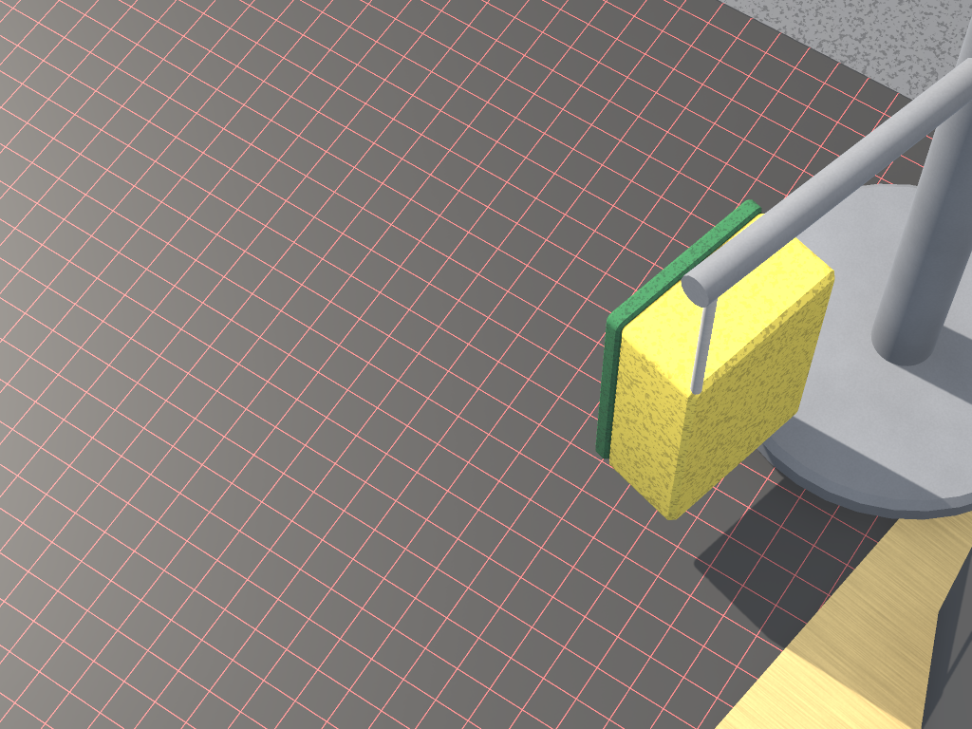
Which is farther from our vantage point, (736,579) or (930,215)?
(736,579)

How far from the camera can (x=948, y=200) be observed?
683 millimetres

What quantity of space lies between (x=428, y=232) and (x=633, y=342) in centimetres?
20.1

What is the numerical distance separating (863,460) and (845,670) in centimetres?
7.7

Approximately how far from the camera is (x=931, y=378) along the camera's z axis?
0.784m

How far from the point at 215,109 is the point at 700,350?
31.7 cm

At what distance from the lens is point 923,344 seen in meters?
0.772

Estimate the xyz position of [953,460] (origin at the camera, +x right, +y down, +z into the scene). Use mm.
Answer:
(171, 35, 769)

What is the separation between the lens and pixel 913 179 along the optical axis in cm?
84.2

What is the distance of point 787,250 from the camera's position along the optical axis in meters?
0.664

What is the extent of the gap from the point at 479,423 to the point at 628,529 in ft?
0.230

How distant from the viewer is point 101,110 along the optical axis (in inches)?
33.95

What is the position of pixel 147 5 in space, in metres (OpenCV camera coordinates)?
(-0.142, -0.151, 0.886)

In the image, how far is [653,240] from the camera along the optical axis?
0.831 meters

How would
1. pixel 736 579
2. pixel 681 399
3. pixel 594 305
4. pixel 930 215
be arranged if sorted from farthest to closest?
1. pixel 594 305
2. pixel 736 579
3. pixel 930 215
4. pixel 681 399

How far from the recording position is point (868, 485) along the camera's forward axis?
2.510ft

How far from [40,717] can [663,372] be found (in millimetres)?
265

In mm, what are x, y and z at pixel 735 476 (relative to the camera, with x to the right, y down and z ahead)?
(93, 42, 785)

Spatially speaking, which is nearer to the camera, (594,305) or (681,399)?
(681,399)

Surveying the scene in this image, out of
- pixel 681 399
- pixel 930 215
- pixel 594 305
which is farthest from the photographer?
pixel 594 305

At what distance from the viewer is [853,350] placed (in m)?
0.790

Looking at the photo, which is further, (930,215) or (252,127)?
(252,127)

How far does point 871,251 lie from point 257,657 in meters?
0.279
